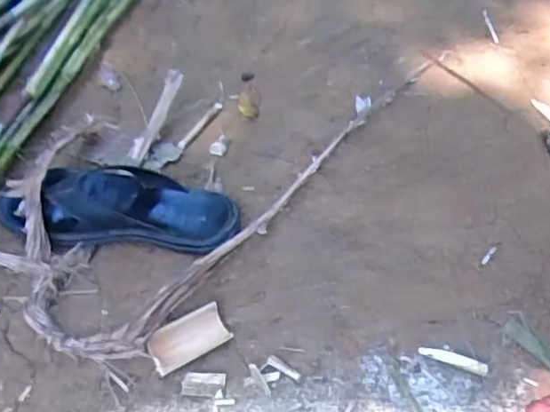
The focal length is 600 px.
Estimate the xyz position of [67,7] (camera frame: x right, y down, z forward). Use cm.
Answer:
(-35.0, -33.5, 103.4)

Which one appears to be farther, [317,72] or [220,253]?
[317,72]

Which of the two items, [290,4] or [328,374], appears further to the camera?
[290,4]

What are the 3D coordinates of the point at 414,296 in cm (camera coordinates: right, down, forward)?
(15.9, 10.3, 67.6)

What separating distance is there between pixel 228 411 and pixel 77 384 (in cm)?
15.5

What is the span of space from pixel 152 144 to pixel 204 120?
0.10 m

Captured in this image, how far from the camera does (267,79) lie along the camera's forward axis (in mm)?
1015

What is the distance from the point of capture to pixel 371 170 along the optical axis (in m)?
0.84

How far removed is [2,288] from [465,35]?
2.984 ft

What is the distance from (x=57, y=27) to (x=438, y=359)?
2.681ft

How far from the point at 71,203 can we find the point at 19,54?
39.5 cm

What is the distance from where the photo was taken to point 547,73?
40.79 inches

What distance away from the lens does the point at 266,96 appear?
0.96m

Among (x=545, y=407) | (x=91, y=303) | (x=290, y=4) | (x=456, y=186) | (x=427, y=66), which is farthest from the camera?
(x=290, y=4)

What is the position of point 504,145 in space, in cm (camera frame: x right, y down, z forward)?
(34.3, -9.1, 87.6)

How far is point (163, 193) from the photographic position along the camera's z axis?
0.74 meters

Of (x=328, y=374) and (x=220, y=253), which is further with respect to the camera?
(x=220, y=253)

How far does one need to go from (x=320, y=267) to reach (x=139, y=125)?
336 millimetres

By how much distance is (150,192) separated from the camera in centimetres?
75.6

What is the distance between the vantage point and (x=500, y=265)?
71.0 centimetres

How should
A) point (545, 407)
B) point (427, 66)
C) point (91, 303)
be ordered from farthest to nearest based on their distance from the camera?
point (427, 66), point (91, 303), point (545, 407)

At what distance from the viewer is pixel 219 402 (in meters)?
0.59

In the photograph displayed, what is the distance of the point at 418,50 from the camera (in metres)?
1.06
